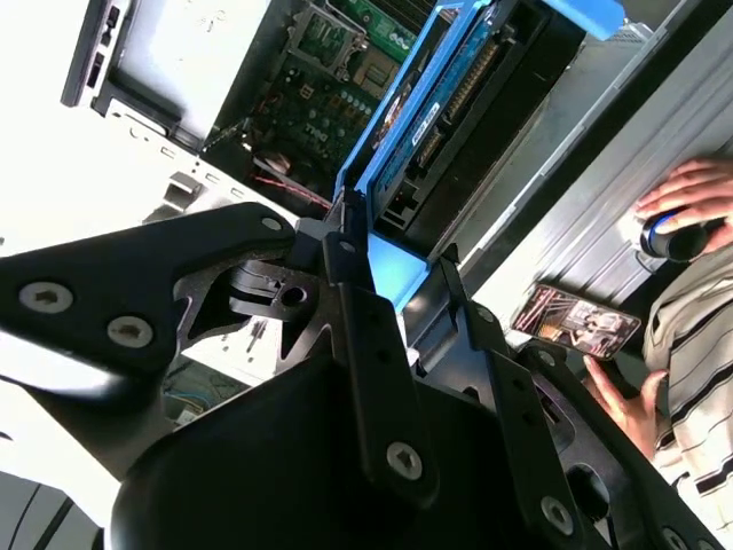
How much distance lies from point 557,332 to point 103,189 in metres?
0.608

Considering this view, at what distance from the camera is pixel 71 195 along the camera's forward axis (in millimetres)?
546

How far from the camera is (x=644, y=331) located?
86.5cm

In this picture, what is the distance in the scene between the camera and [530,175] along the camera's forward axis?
36.4 cm

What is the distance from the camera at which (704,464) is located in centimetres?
69.7

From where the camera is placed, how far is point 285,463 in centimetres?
6.3

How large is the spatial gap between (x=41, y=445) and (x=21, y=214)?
2.077 ft

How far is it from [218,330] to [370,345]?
1.55 inches

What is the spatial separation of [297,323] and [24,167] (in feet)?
1.918

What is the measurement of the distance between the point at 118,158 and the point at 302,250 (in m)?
0.504

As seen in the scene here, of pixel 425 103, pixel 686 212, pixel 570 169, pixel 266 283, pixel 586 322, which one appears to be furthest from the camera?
pixel 586 322

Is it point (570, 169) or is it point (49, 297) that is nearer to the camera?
point (49, 297)

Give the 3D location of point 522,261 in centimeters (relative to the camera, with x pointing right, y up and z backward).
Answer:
(20.1, 1.4, -57.5)

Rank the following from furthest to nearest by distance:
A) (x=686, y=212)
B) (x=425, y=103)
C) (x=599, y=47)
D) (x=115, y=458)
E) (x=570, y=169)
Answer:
(x=686, y=212)
(x=599, y=47)
(x=570, y=169)
(x=425, y=103)
(x=115, y=458)

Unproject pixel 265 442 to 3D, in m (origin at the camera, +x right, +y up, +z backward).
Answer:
(-0.014, -0.024, -0.065)

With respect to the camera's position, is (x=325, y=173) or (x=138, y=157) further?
(x=138, y=157)

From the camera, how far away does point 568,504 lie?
73 millimetres

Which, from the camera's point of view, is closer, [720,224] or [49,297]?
[49,297]

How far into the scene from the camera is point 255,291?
0.109 meters

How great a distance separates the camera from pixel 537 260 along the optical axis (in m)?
0.574

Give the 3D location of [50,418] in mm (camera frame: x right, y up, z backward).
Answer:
(-43, -20, -61)

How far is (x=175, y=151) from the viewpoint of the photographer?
34.5 cm

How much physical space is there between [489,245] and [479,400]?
0.298m
